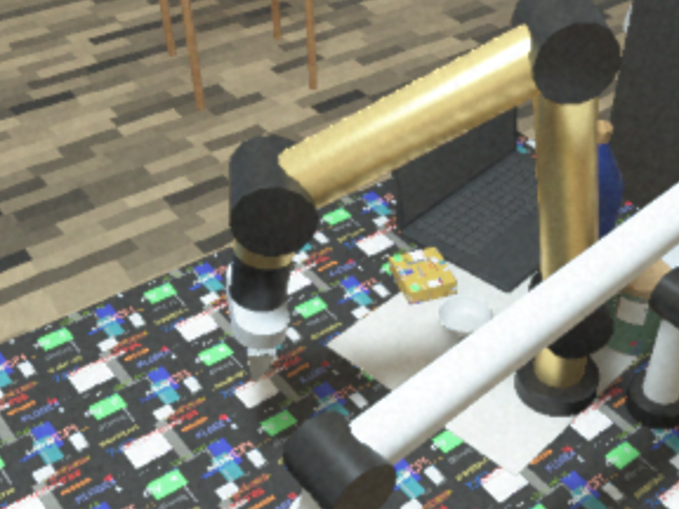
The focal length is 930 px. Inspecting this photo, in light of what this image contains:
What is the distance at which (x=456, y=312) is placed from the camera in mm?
1297

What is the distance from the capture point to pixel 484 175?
154.5 cm

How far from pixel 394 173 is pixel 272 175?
1.656ft

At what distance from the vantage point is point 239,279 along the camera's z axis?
98.5 cm

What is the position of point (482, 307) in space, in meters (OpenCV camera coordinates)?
(0.200, 0.074, 1.288)

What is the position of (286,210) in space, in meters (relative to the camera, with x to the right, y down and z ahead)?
(-0.049, -0.041, 0.898)

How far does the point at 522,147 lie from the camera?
5.368 feet

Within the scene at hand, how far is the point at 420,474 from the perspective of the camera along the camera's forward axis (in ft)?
3.572

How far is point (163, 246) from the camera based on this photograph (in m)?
2.564

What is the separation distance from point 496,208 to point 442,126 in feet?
2.024

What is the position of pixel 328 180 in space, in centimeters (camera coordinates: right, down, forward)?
(-0.9, -7.0, 90.0)

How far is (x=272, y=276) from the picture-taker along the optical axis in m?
0.973

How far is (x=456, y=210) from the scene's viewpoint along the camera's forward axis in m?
1.471

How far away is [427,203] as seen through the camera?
1460mm
